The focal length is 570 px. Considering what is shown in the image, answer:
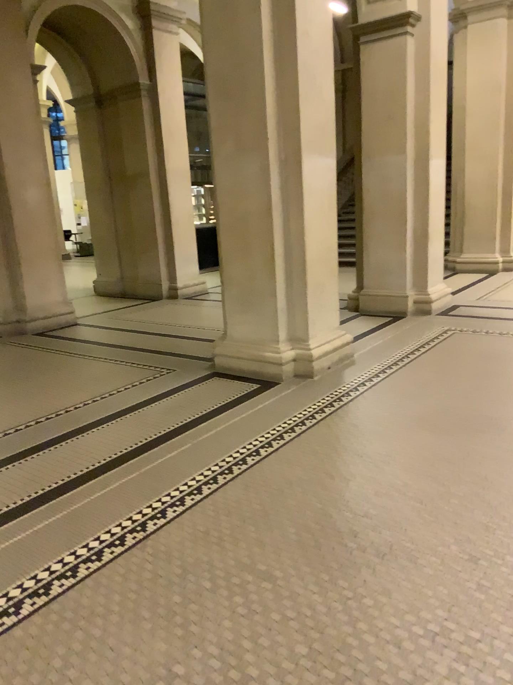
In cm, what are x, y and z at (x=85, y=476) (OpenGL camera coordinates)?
(-93, -77, -309)

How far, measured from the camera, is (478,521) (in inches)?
96.2

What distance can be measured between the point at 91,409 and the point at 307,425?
63.9 inches

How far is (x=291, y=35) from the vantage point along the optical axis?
4.14m

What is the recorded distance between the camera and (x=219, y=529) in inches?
98.6

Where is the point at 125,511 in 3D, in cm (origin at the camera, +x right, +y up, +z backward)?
(-62, -84, -271)

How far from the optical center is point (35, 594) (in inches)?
85.0

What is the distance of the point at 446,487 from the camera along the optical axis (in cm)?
273

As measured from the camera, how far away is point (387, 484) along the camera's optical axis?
2.80 meters

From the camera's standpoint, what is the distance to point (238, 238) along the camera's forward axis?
15.1 ft

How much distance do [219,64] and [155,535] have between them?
3.47 m

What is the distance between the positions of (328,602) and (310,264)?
2.95 metres

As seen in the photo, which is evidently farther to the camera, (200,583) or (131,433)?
(131,433)

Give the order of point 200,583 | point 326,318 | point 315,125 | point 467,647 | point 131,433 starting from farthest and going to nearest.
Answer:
point 326,318
point 315,125
point 131,433
point 200,583
point 467,647

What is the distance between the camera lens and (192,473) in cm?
306

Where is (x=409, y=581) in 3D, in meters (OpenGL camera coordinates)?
(0.57, -0.91, -2.10)

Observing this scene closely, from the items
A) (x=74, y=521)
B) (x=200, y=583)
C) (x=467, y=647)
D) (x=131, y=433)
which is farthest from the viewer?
(x=131, y=433)

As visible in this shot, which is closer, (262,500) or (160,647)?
(160,647)

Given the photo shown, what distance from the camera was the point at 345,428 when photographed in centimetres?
354

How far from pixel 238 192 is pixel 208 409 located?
5.69ft

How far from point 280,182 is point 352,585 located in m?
3.09

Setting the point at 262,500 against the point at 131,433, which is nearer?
the point at 262,500

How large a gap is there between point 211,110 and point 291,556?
137 inches
